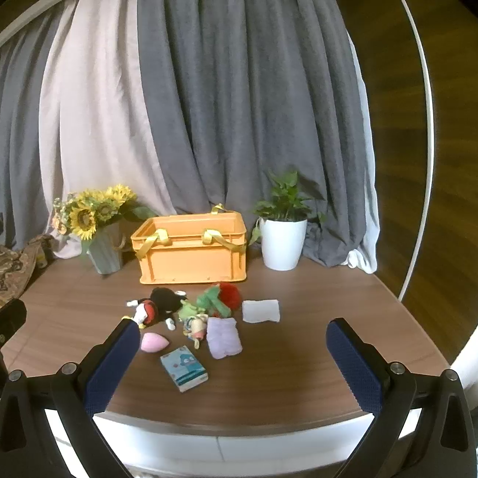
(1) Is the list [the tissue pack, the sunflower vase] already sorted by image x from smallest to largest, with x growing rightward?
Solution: no
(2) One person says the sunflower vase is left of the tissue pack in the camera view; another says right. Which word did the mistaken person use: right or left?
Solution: right
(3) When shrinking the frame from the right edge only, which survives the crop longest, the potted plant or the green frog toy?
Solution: the green frog toy
